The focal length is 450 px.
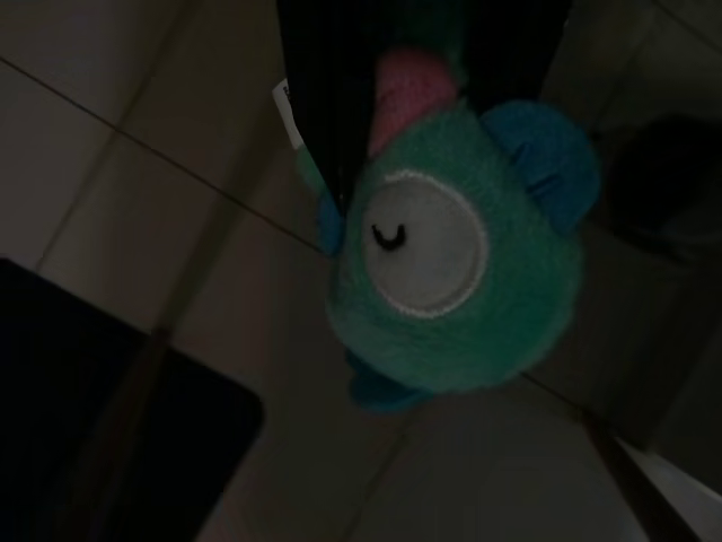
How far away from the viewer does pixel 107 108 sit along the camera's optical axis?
0.657m

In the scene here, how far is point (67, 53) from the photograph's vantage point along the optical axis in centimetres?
64.8

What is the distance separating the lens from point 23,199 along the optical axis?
2.162 ft

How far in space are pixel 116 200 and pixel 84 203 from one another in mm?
49

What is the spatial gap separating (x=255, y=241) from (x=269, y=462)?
14.43 inches

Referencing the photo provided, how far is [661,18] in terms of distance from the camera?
68.9cm

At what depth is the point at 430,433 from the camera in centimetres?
75.2

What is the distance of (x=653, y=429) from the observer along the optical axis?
0.629m

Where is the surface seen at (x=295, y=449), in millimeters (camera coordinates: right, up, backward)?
(-113, -285, -740)

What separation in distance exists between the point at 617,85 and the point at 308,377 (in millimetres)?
673

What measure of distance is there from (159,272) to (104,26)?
36.8 centimetres

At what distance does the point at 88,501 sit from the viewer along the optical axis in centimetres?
35.5

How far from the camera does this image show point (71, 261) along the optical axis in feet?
2.206

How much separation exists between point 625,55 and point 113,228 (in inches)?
32.82

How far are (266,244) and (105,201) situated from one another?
24.9 centimetres

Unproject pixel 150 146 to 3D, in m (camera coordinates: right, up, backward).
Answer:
(-0.318, 0.198, -0.666)

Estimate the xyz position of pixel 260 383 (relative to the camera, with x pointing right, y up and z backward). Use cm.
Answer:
(-16.5, -16.9, -71.8)

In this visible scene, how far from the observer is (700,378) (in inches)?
24.30
